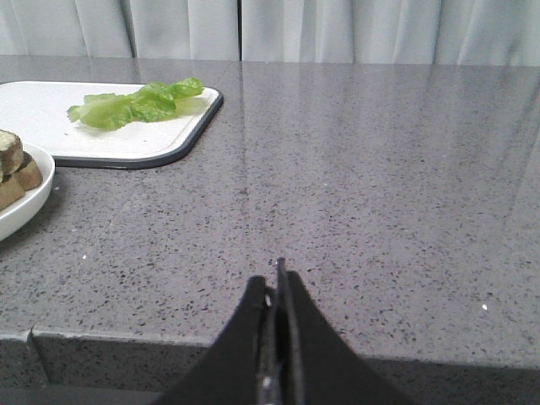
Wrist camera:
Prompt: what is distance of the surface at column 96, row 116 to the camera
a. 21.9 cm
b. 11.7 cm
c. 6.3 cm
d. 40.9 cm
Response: d

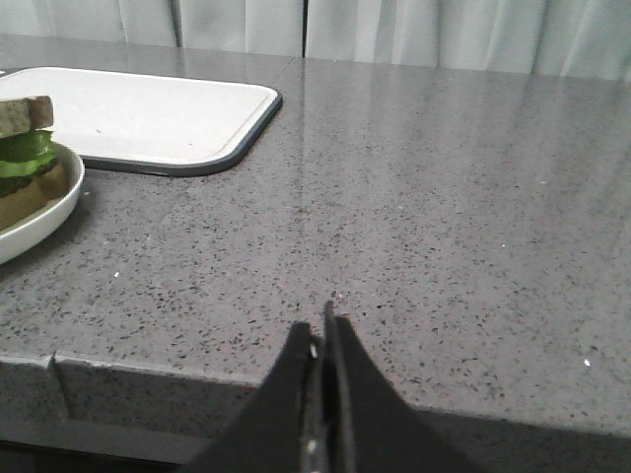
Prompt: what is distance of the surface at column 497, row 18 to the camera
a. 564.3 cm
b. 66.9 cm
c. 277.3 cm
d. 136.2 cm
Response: b

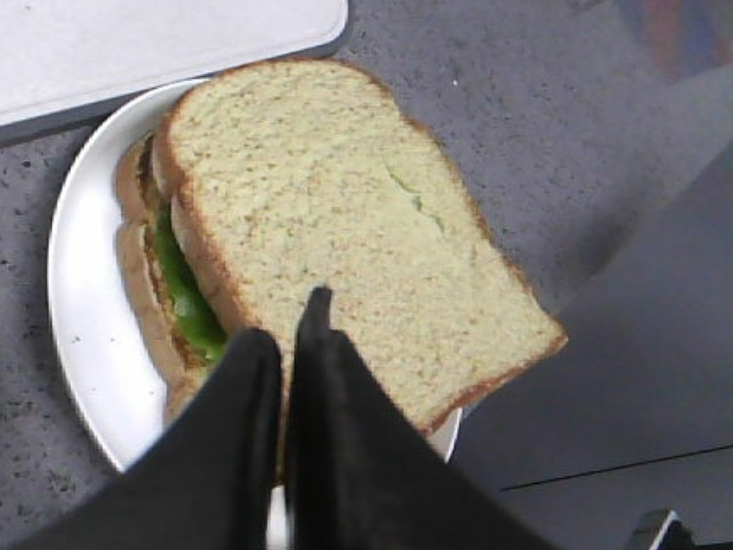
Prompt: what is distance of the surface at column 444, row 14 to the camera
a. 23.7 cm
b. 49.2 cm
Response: b

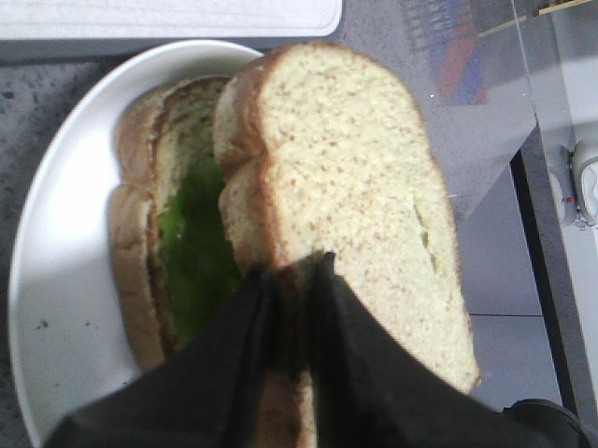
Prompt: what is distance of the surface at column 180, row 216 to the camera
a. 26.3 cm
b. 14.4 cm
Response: b

